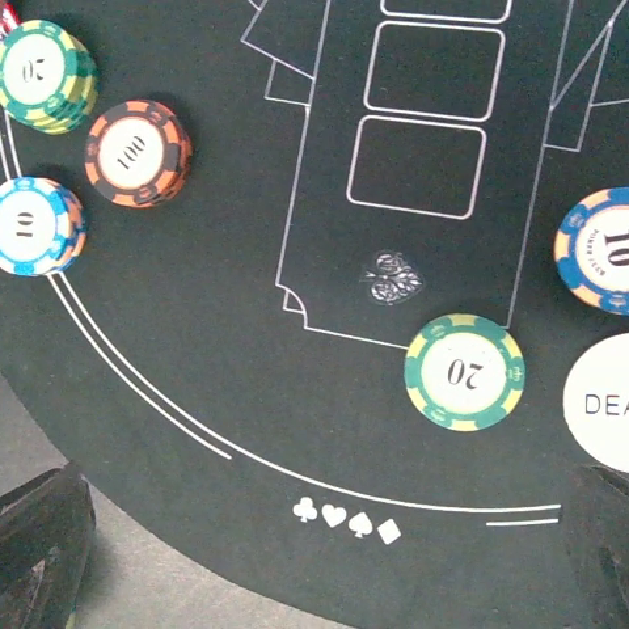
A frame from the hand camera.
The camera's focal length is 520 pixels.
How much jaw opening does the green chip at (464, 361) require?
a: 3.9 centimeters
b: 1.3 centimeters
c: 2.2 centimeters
a
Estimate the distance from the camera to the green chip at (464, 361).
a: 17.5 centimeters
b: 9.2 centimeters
a
